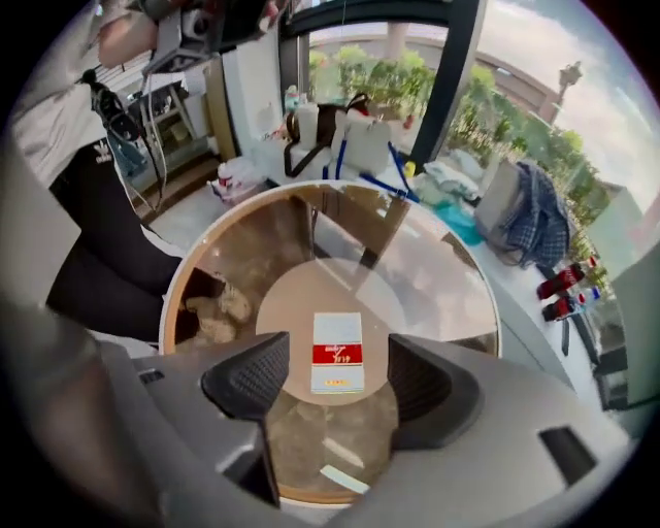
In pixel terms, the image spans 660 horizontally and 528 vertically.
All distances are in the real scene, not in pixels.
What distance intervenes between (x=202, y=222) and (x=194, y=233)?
0.340 feet

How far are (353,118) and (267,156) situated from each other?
620 millimetres

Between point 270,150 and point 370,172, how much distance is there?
0.62 metres

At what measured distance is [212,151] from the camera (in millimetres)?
1232

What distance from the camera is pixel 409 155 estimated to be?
20.07 inches

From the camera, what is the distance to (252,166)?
26.25 inches

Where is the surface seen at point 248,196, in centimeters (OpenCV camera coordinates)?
(-42.5, -31.5, 68.5)

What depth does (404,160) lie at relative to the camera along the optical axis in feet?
1.77

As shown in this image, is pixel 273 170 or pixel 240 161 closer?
pixel 240 161

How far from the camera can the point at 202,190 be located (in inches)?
42.43

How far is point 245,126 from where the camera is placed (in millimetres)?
744

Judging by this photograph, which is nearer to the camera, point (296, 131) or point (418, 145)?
point (418, 145)

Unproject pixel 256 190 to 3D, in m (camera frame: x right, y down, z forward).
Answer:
(-0.388, -0.349, 0.696)

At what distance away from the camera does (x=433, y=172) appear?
1.269 feet

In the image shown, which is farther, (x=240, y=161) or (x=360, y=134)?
(x=240, y=161)

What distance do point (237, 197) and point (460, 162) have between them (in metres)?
1.11

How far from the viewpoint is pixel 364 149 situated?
440mm

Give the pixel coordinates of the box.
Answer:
(336, 353)
